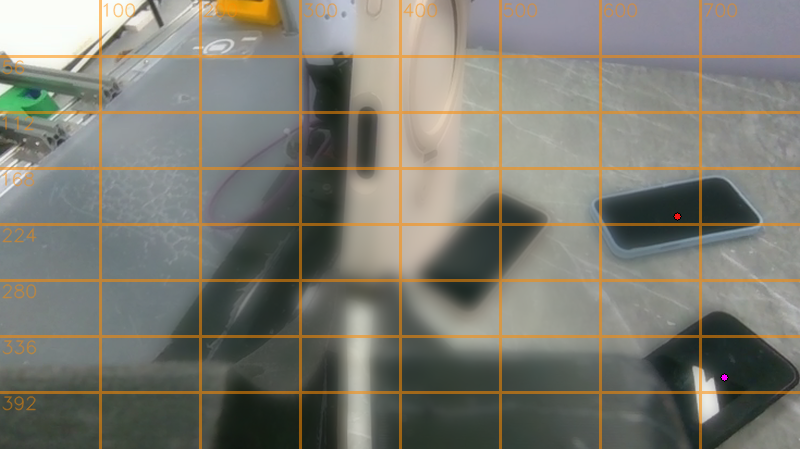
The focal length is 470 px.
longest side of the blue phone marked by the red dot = 15.5 centimetres
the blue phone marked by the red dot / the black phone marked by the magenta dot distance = 16.7 centimetres
